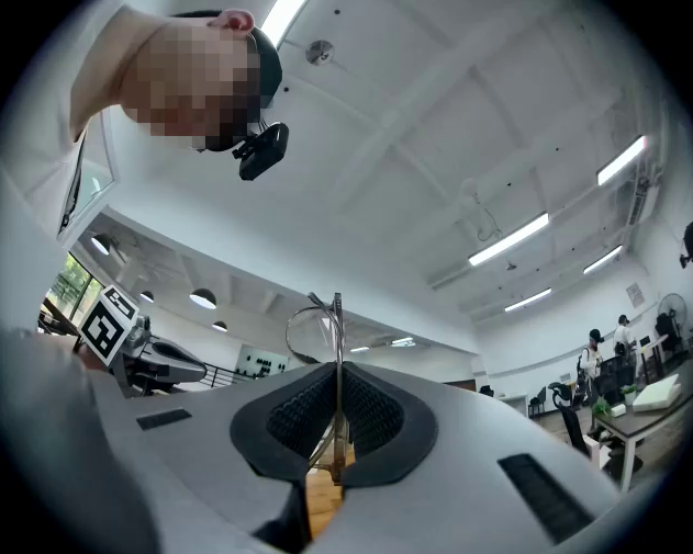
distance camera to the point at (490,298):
3.74m.
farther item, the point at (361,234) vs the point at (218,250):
The point at (361,234).
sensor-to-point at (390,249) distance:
3.12m.
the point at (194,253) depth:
1.28m.
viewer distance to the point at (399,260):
3.20m.
